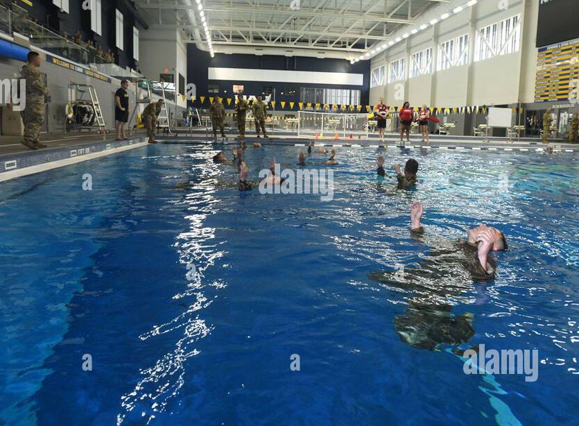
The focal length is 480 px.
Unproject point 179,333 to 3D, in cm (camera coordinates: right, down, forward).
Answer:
(-57, 63, 252)

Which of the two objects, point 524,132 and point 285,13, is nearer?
point 524,132

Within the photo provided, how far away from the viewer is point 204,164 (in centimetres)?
1077

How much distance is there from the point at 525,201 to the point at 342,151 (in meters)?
8.41

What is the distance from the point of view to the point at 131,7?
28.7m

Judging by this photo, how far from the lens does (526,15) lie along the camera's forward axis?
71.6 ft

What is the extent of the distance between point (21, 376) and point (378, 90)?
138 feet

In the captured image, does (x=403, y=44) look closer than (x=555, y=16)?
No

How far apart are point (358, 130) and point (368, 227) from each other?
826 inches

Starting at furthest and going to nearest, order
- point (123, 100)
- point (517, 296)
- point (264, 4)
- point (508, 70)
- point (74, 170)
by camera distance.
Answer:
point (264, 4)
point (508, 70)
point (123, 100)
point (74, 170)
point (517, 296)

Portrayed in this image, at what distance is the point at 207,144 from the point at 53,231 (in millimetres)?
11899

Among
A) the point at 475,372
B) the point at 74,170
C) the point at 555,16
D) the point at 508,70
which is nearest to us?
the point at 475,372

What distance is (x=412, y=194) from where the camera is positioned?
7.30 meters

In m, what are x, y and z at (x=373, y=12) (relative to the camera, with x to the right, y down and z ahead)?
(5.41, -12.93, 30.95)

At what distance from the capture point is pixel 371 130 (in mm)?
29126

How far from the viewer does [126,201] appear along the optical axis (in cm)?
630

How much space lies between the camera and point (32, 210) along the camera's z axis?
17.7 ft

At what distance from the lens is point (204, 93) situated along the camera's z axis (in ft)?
136

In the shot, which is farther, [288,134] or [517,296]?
[288,134]

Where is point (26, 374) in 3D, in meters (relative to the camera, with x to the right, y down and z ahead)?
(-1.15, 0.70, 2.11)

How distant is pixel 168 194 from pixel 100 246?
2776mm

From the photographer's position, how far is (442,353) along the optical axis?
2352 mm

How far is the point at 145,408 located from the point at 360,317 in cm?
133
